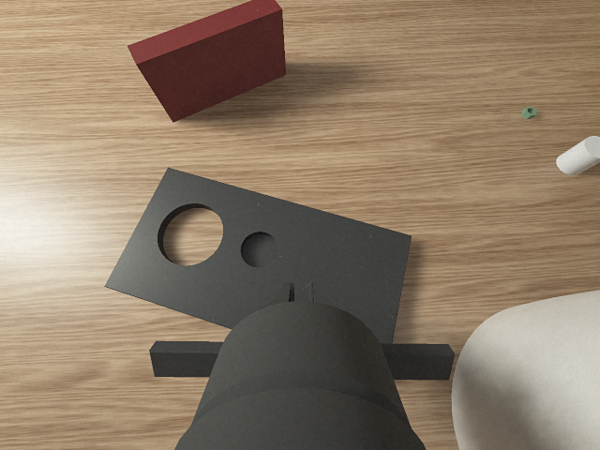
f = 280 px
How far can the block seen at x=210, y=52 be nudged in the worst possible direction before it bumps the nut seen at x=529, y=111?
0.225 meters
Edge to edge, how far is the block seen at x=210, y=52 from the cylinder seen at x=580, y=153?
0.257 meters
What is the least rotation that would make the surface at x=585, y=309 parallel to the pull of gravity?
2 degrees
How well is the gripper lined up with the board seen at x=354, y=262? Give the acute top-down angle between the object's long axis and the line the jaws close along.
16 degrees
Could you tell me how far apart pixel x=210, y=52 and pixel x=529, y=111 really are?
0.287 meters
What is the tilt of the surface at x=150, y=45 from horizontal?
0 degrees
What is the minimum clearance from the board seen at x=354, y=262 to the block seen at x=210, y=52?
0.053 meters
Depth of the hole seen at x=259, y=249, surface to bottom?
0.007 meters
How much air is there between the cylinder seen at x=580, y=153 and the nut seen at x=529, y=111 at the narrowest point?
0.042 meters
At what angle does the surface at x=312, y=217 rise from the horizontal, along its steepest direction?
0 degrees
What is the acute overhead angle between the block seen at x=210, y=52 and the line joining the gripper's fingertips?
30 degrees
